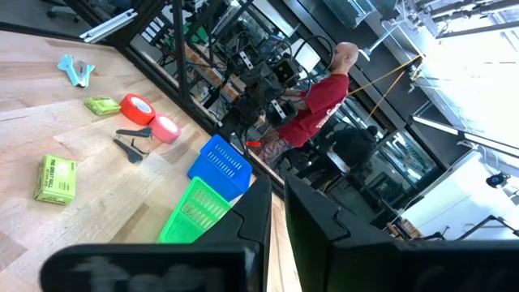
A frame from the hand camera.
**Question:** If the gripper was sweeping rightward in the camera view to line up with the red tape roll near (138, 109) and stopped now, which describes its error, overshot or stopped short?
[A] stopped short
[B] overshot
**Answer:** [B] overshot

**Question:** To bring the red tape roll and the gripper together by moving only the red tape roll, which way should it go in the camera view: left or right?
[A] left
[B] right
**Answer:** [B] right

